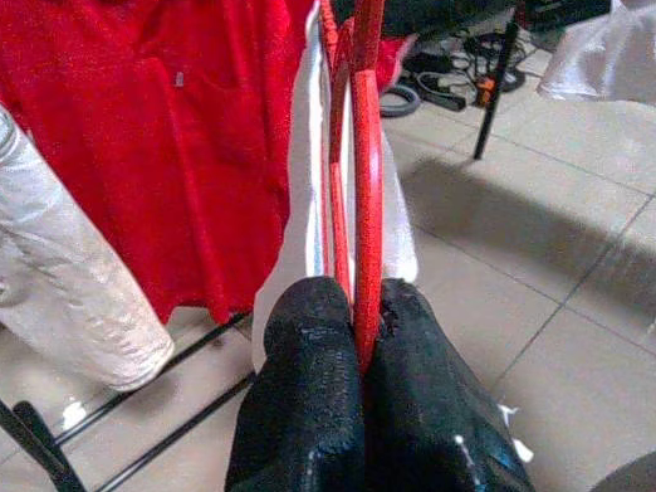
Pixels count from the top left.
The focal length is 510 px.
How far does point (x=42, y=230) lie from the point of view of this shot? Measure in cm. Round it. 45 centimetres
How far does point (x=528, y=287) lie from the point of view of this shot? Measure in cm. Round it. 119 centimetres
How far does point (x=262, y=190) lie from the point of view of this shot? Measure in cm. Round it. 71 centimetres
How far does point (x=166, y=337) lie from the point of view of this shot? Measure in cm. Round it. 63 centimetres
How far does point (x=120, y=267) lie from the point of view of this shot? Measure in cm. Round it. 54 centimetres
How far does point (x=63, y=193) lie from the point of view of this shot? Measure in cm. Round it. 46 centimetres
